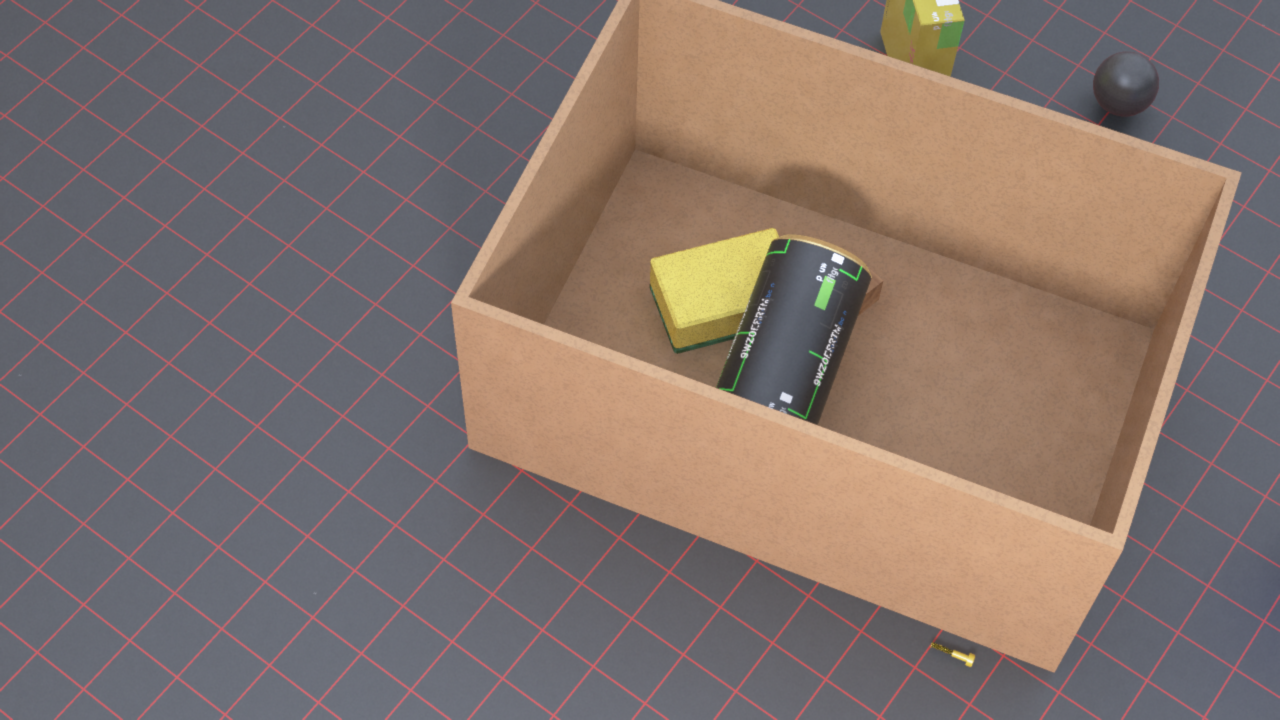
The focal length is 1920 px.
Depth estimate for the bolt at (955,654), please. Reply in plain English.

Roughly 1.13 m.

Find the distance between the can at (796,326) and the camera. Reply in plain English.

Close to 1.15 m.

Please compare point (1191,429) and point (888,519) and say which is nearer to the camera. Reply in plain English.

It's point (888,519).

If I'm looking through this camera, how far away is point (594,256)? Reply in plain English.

Roughly 1.27 m from the viewpoint.

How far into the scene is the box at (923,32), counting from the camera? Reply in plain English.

About 1.27 m.

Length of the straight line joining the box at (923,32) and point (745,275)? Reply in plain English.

Just about 0.21 m.

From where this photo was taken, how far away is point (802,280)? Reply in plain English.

1.15 m or so.

